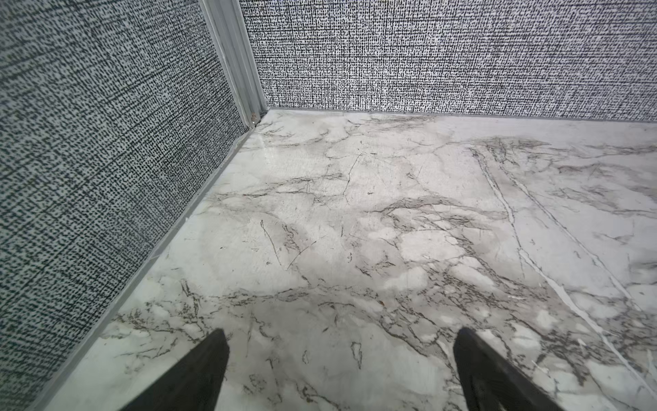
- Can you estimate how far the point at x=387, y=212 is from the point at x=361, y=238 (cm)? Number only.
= 4.3
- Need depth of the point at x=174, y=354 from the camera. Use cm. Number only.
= 17.6
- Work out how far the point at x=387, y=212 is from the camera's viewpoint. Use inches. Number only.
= 9.9
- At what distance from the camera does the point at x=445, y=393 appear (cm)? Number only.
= 15.1
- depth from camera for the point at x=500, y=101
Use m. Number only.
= 0.389
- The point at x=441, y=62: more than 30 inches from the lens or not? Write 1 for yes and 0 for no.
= 0
